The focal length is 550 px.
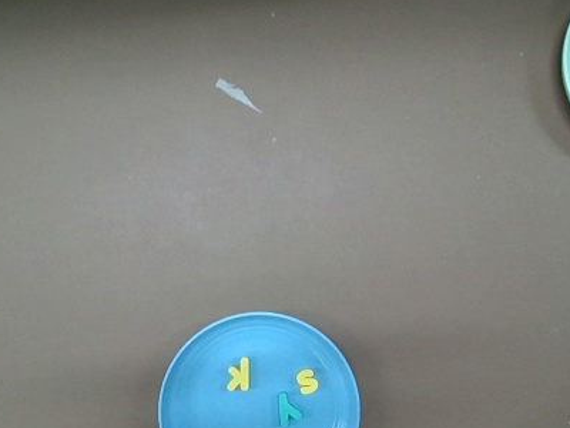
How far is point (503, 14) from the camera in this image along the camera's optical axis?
60.2 cm

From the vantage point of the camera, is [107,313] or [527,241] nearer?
[107,313]

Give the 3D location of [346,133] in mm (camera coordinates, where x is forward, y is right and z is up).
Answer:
(578, 62, 81)

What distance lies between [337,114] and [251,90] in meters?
0.090

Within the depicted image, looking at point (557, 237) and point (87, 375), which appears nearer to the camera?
point (87, 375)

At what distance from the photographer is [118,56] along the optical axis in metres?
0.565

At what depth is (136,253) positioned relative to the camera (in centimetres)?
55.0

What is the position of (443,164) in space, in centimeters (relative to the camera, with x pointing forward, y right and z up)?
(58.3, 16.2, 4.9)

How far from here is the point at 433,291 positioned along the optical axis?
22.48 inches

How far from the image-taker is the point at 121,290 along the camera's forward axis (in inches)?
21.47

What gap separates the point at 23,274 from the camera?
53.8 cm

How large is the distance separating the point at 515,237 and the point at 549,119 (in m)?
0.128

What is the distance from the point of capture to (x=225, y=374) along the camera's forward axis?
0.540 meters

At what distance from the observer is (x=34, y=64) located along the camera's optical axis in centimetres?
55.8

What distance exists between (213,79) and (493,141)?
29.5 cm

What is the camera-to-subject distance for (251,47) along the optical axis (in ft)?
1.894

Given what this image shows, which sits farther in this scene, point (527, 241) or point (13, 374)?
point (527, 241)

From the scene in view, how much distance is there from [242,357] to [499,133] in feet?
1.148

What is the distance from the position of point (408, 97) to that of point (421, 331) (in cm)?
24.0

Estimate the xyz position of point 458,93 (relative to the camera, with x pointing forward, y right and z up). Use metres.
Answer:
(0.591, 0.177, 0.122)

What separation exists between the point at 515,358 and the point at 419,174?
0.216m
